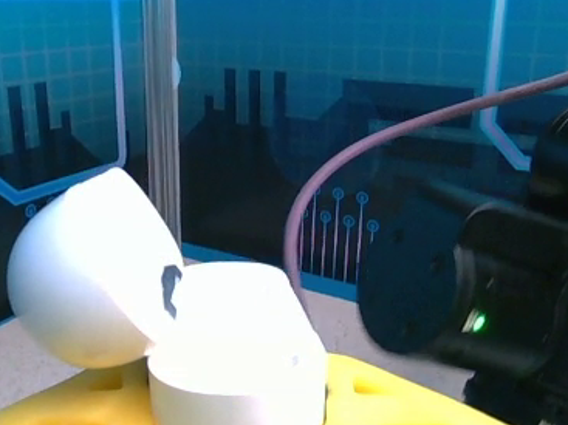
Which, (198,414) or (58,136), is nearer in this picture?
(198,414)

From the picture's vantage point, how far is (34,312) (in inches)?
2.65

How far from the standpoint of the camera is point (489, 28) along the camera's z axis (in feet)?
2.391

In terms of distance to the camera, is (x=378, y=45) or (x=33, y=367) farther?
(x=378, y=45)

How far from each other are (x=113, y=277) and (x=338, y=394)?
32mm

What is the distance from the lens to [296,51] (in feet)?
2.792

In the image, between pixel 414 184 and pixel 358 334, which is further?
pixel 414 184

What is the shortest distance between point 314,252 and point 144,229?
2.821 ft

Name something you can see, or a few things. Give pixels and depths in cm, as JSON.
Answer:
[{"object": "open case", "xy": [236, 376], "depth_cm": 6.6}]

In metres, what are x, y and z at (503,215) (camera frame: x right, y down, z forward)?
(0.078, 0.001, 0.224)

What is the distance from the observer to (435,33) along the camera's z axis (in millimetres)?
757

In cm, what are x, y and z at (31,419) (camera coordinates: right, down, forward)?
(-2.9, 2.4, 6.8)

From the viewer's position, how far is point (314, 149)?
882 millimetres

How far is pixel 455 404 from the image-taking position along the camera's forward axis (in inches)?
2.97

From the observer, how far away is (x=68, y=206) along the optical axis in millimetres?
70

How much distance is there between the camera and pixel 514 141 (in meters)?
0.754

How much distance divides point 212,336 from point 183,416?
1.2 cm

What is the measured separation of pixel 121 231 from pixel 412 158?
2.543 ft
